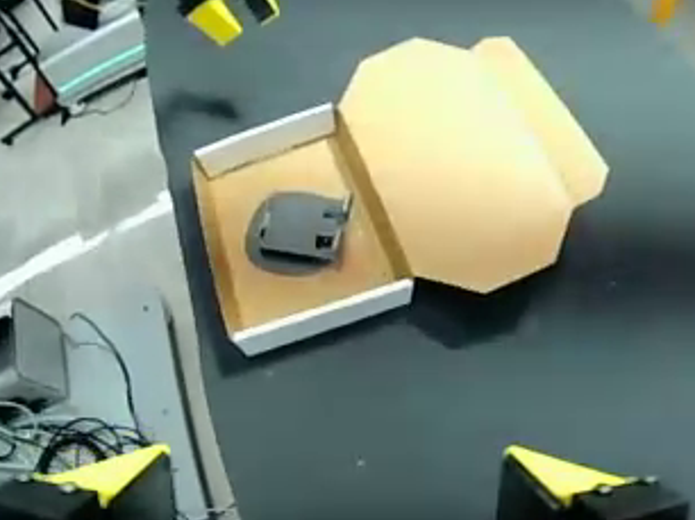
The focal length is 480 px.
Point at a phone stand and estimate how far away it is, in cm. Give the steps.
Position in the image: (303, 228)
Edge pixels: (292, 273), (301, 195)
Apparent size = √((301 − 292)² + (273 − 195)²) = 79 px
Real size ≈ 7.1 cm
Depth = focal length × real size ÷ apparent size = 480 × 7.1 ÷ 79 = 43.1 cm
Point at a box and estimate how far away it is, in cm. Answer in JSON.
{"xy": [471, 155], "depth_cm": 37.7}
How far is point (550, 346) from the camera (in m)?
0.357
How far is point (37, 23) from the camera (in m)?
2.164
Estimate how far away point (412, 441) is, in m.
0.343
